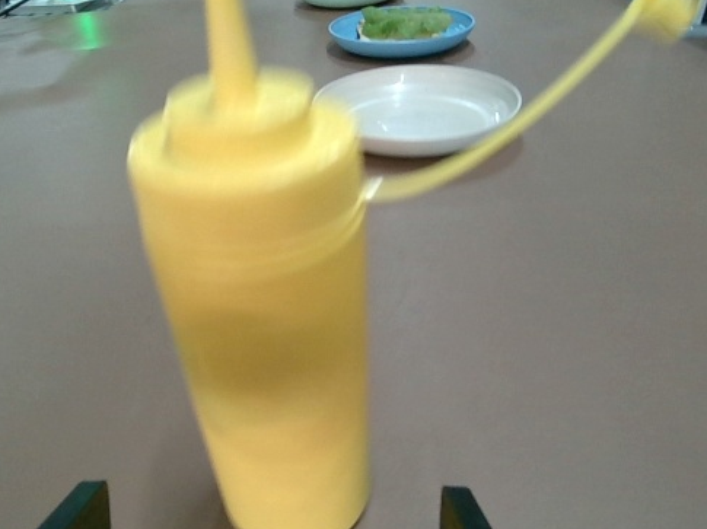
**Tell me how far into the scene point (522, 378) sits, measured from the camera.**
0.291 meters

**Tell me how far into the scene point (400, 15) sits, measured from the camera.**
0.776 meters

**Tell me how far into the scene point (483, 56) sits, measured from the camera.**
0.729 meters

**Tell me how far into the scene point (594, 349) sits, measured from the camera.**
0.306 meters

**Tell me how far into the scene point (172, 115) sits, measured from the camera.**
0.134 meters

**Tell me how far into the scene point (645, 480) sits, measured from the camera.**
0.242 meters

